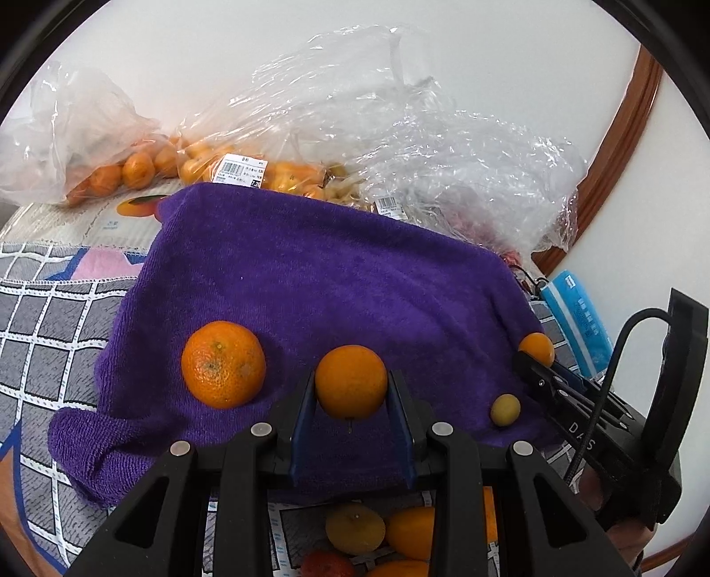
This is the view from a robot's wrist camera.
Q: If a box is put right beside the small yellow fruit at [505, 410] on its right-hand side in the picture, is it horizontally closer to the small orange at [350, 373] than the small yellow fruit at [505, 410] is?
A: no
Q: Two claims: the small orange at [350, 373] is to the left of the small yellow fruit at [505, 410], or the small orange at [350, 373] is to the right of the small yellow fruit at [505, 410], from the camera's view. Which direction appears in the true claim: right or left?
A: left
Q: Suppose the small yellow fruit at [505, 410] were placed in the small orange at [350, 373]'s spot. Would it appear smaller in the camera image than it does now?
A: no
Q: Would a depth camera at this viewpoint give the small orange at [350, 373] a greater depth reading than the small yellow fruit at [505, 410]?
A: no
